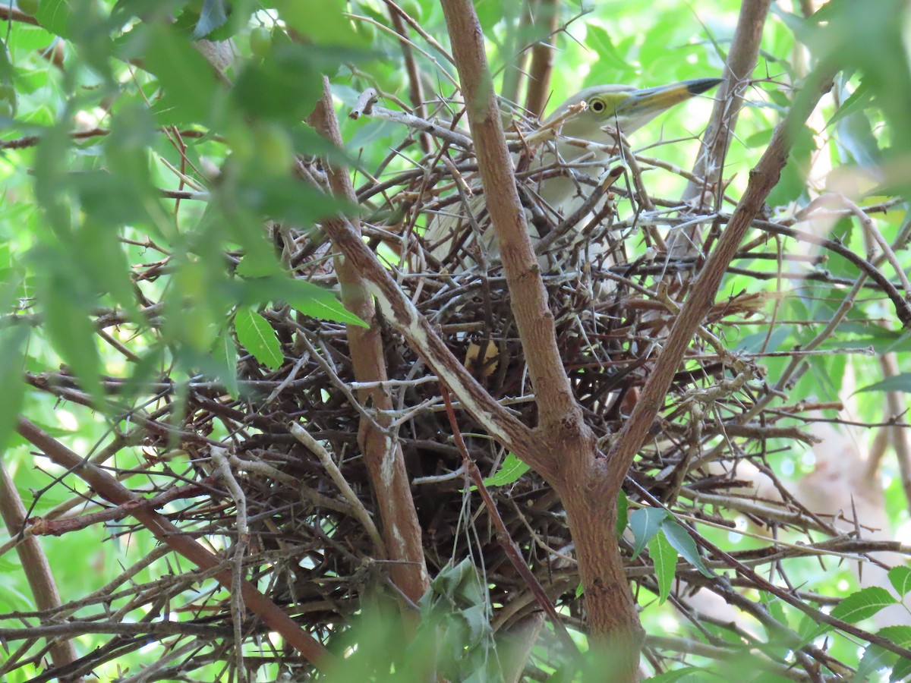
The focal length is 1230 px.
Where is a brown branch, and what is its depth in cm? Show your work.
Pixel: (379, 397)
Edges: (324, 77), (408, 612)
Apparent size = sqrt((408 - 324)**2 + (612 - 77)**2) = 542 px
Physical size ~ 27.7 cm
Distance from the camera = focal length * physical size / apparent size = 1230 * 27.7 / 542 = 62.9 cm
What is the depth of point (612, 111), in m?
0.836
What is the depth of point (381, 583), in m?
0.624
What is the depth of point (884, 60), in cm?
36.1
